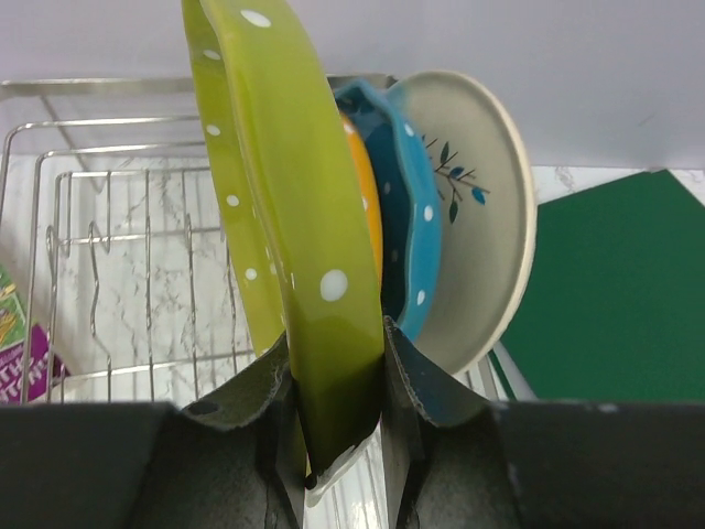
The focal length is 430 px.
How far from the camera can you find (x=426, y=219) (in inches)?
8.36

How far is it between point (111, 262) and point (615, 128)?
1.624 feet

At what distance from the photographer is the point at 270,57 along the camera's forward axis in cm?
9.8

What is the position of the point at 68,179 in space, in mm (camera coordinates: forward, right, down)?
(376, -248, -76)

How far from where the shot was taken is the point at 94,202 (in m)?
0.38

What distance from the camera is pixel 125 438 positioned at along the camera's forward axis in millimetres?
33

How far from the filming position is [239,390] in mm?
83

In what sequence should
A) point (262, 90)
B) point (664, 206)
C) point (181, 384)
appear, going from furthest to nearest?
point (664, 206)
point (181, 384)
point (262, 90)

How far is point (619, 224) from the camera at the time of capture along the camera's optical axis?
453mm

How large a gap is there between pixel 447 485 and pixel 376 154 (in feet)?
0.76

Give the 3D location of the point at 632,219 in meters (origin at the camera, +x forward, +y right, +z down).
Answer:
(0.458, 0.303, -0.049)

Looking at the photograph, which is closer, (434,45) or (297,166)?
(297,166)

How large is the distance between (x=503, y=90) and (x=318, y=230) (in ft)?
1.10

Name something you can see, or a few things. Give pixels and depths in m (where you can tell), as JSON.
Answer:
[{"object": "orange plate", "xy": [373, 238]}, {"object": "cream plate", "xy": [485, 198], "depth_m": 0.239}, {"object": "green plate", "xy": [282, 220], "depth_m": 0.094}, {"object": "blue plate", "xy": [418, 238], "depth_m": 0.211}]

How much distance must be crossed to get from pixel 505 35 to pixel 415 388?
1.027 ft

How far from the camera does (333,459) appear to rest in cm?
10.9

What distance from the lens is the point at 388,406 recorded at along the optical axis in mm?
101

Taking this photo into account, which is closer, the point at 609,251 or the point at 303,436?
the point at 303,436
